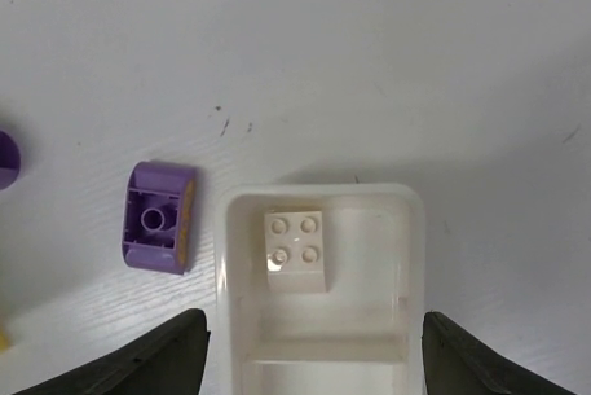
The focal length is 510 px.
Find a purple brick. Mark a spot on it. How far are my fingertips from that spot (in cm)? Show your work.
Where the fingertips would meet: pixel (312, 323), depth ≈ 14.9 cm
Purple brick: pixel (161, 187), depth ≈ 28.1 cm
Forward = object depth - fingertip depth = 28.1 - 14.9 = 13.2 cm
Right of the fingertips ≈ -8.9 cm
Down from the fingertips ≈ -5.8 cm
Straight-line distance = √(forward² + right² + down²) = √(13.2² + (-8.9)² + (-5.8)²) = 16.9 cm
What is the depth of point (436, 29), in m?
0.283
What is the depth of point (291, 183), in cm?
29.6
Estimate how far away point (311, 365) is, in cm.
30.4
